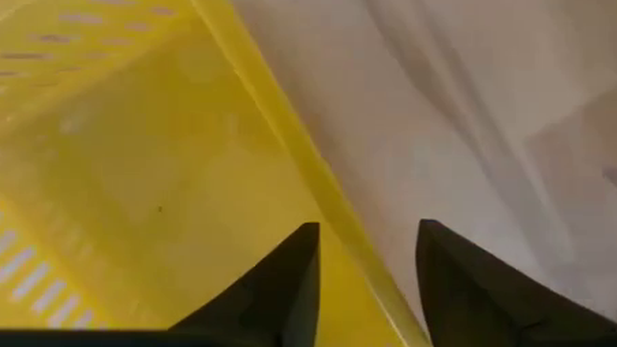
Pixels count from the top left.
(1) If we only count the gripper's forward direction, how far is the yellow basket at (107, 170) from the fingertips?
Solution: About 27 mm.
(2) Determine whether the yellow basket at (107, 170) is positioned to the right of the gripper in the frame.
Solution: No.
